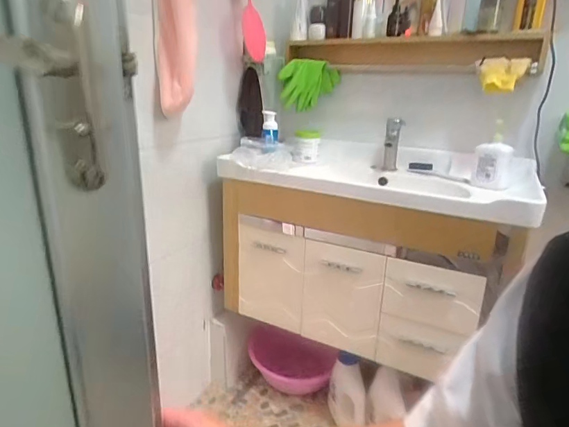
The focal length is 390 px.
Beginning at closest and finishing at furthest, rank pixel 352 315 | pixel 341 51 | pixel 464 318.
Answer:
pixel 464 318, pixel 352 315, pixel 341 51

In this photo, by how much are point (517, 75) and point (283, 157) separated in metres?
0.621

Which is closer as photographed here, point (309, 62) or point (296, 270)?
point (296, 270)

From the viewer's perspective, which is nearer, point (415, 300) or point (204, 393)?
point (415, 300)

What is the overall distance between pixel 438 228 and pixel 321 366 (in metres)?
0.785

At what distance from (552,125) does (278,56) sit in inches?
32.22

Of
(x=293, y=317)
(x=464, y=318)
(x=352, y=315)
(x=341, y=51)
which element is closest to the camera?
(x=464, y=318)

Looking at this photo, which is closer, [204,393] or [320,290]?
[320,290]

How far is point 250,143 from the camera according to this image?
1.101 meters

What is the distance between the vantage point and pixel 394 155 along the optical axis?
1226 mm

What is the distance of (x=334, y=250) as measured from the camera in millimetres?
1000

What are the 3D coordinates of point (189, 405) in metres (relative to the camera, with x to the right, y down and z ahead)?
(-0.312, 0.630, 1.290)

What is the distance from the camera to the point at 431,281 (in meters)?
0.892

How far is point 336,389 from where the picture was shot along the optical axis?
47.38 inches

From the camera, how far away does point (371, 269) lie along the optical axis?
3.165 ft

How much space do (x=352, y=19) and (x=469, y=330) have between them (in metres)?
0.962

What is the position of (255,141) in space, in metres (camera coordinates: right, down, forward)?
(-0.080, -0.202, 1.098)

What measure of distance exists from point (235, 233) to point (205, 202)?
156mm

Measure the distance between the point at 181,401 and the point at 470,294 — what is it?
93.9 cm

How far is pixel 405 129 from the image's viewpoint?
1.199m

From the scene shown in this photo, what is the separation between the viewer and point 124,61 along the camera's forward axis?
1.050 ft

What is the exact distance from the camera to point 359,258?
0.975 metres

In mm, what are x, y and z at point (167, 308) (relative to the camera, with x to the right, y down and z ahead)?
(-361, 294, 1216)
